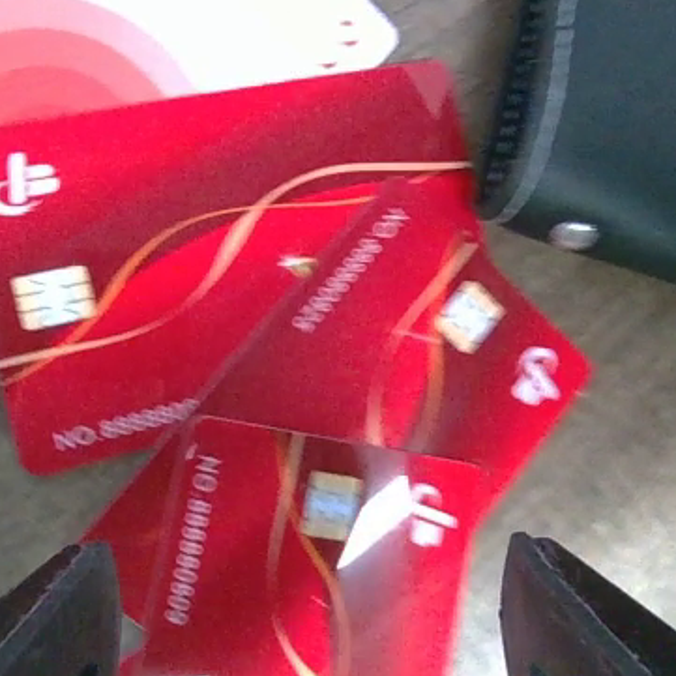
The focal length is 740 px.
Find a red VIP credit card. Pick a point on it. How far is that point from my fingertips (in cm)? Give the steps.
Where the fingertips would meet: pixel (311, 584), depth ≈ 9.5 cm
Red VIP credit card: pixel (302, 628), depth ≈ 12.3 cm
Forward = object depth - fingertip depth = 12.3 - 9.5 = 2.8 cm
Right of the fingertips ≈ -0.1 cm
Down from the fingertips ≈ 1.8 cm
Straight-line distance = sqrt(forward^2 + right^2 + down^2) = sqrt(2.8^2 + (-0.1)^2 + 1.8^2) = 3.3 cm
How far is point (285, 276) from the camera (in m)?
0.123
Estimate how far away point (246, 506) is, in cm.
12.1
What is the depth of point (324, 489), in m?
0.125
